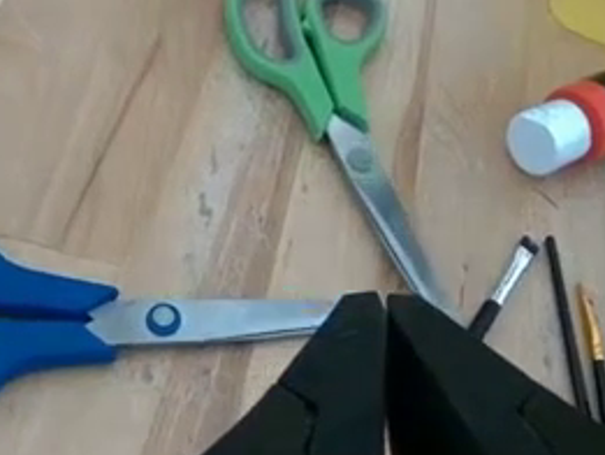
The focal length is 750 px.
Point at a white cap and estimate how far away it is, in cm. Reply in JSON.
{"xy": [550, 140], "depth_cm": 29.5}
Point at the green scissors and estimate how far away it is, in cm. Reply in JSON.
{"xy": [314, 73], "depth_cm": 31.2}
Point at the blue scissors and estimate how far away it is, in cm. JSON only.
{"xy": [82, 323], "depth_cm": 23.3}
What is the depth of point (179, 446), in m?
0.221
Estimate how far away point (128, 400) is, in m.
0.226
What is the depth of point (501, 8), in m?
0.377
